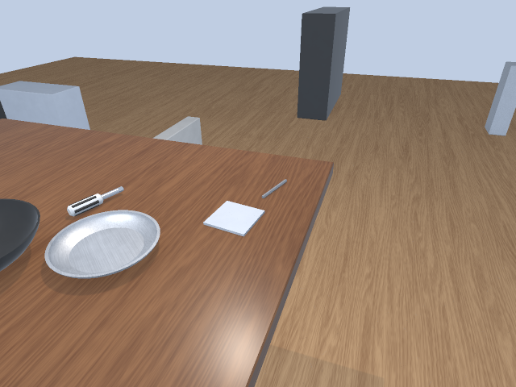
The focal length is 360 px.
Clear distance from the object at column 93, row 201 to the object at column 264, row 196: 10 in
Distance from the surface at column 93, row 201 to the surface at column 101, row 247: 5 in
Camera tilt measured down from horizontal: 30°
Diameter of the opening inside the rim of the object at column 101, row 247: 6 in
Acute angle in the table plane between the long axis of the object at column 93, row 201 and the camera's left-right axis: 51°
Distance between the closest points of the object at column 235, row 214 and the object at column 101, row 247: 3 in
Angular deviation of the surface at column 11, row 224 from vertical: 49°
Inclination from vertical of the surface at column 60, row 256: 59°
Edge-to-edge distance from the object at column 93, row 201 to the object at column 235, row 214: 7 in
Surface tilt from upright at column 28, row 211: 29°
